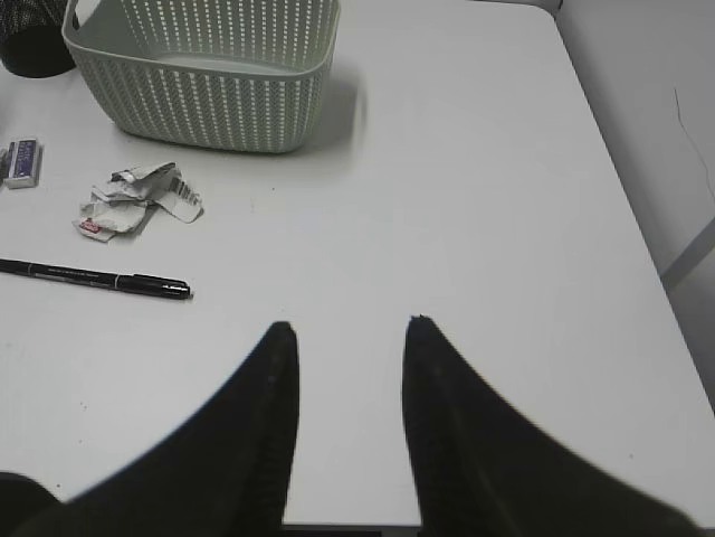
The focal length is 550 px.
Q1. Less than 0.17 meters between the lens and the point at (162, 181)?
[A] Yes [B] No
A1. B

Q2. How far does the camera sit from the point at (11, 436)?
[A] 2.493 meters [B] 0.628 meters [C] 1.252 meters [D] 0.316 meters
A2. D

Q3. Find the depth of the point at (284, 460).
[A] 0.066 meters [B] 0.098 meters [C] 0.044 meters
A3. B

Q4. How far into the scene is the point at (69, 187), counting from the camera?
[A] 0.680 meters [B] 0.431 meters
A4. B

